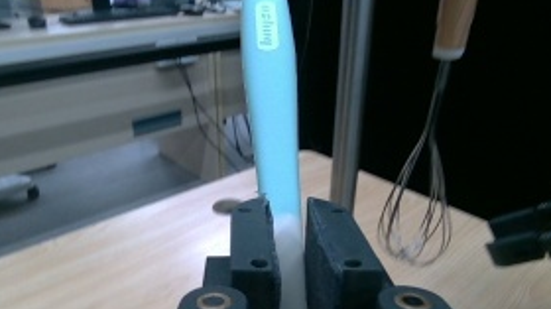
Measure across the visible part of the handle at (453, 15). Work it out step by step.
Actual span ~ 1.7 cm
Opposite edges: (439, 13), (472, 19)
Apparent span = sqrt((472 - 439)**2 + (19 - 13)**2) = 34 px
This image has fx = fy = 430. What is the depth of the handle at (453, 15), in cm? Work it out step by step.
Distance from the camera = focal length * actual span / apparent span = 430 * 1.7 / 34 = 21.5 cm
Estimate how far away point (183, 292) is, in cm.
48.3
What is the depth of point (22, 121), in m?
1.361
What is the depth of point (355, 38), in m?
0.250
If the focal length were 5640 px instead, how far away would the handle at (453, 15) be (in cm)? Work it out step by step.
Distance from the camera = focal length * actual span / apparent span = 5640 * 1.7 / 34 = 282.0 cm
